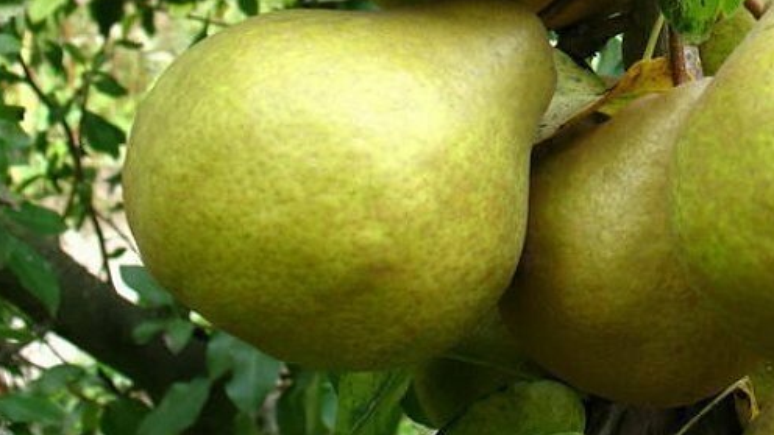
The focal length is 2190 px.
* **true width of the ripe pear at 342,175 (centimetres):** 8
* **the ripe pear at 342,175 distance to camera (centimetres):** 43
